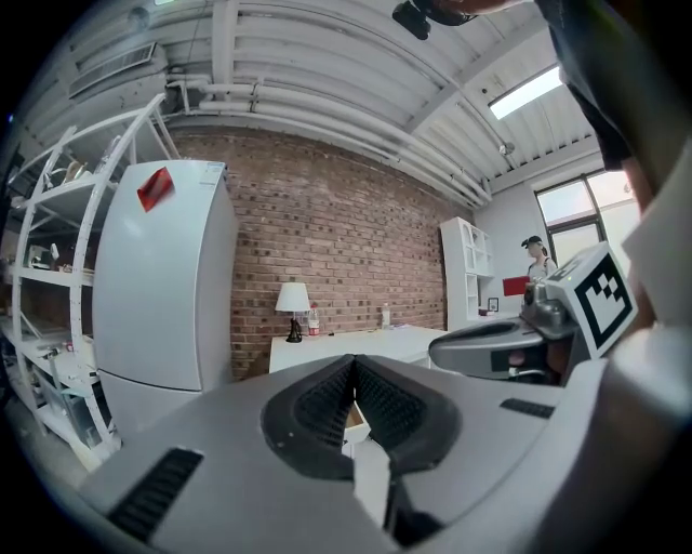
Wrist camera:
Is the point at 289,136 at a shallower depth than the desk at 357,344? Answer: no
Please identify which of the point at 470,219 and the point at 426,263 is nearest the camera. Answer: the point at 426,263
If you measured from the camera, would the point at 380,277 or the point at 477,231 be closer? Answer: the point at 380,277
